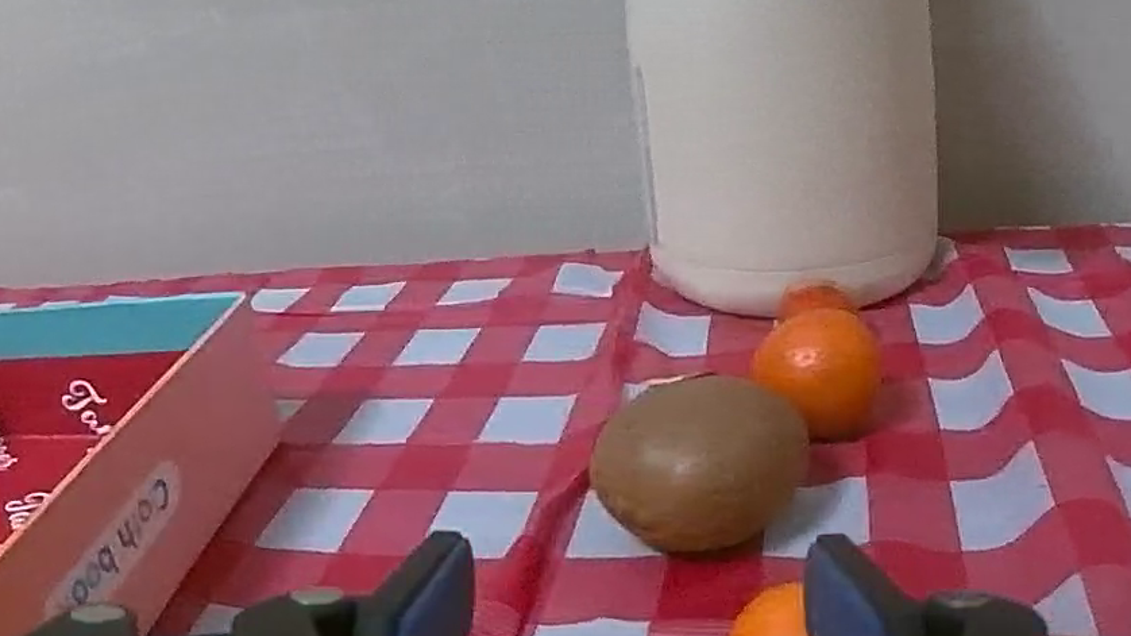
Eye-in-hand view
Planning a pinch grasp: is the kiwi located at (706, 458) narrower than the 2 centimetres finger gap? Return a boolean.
false

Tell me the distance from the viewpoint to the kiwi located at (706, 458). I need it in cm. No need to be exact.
26 centimetres

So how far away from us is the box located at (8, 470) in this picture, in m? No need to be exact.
0.35 metres

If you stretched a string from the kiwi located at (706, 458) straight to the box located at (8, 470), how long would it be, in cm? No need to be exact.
29 centimetres

